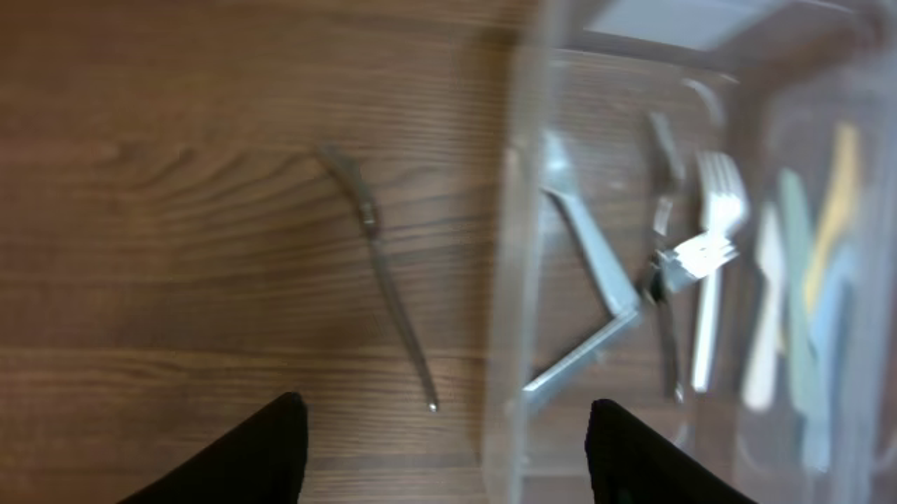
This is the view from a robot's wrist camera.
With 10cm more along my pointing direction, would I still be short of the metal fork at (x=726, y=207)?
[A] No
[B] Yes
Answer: B
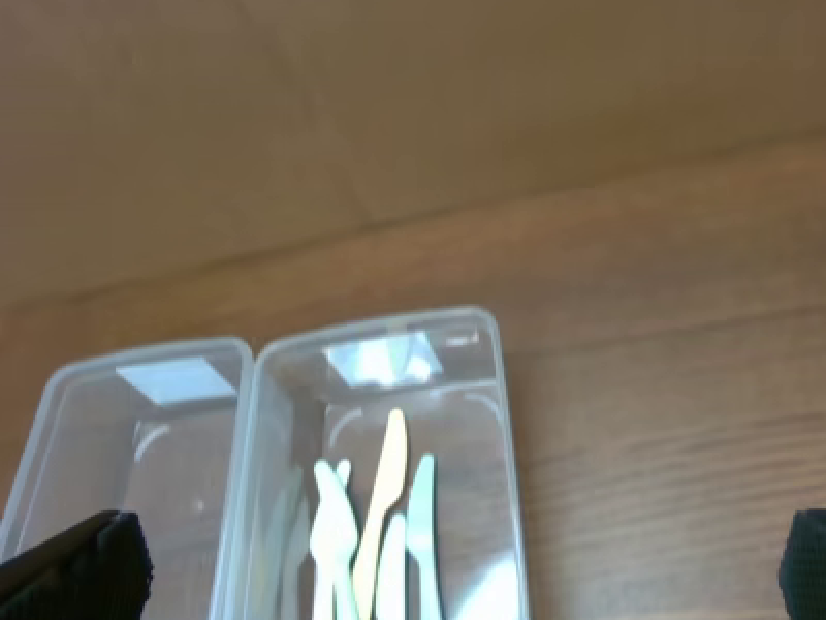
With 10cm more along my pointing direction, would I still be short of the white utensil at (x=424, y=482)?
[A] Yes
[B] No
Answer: A
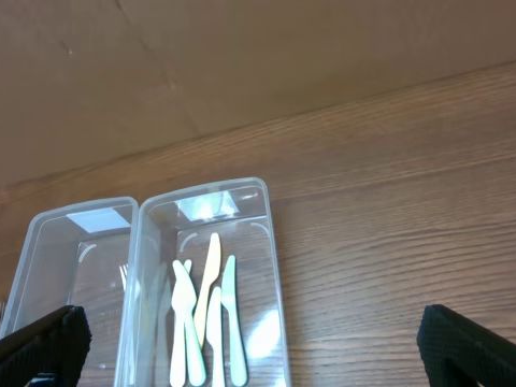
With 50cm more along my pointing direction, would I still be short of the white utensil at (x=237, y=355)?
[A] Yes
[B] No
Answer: B
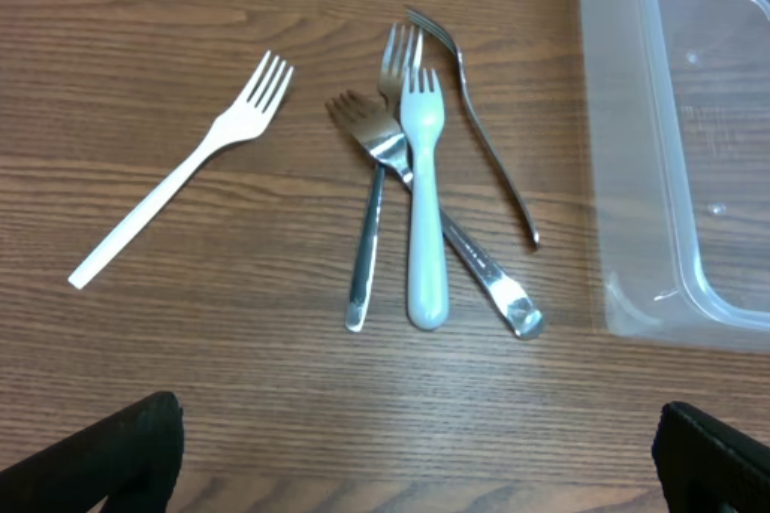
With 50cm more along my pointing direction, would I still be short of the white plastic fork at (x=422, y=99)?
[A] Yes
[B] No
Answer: B
